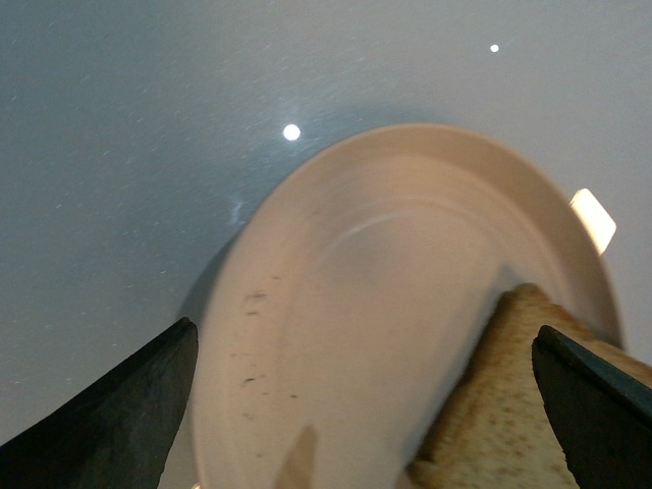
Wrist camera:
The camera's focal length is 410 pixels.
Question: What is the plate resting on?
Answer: A grey surface.

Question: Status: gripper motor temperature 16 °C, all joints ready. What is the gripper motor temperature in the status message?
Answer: The gripper motor temperature is 16 °C.

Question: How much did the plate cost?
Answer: Can't tell from the photo.

Question: how about the plate located at x=346, y=307, is it farther than 13 inches from the camera
Answer: nope

Question: Which is closer to the camera if you compare the surface at x=580, y=389 and the surface at x=114, y=338?
Answer: Closer: the surface at x=580, y=389

Question: Give me the depth of the surface at x=77, y=28.
Answer: About 7 inches.

Question: How far would I have to move to get from the plate located at x=346, y=307 to the surface at x=580, y=389 in a straight line?
Answer: Estimated: 4 inches.

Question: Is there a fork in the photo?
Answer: No, there isn't.

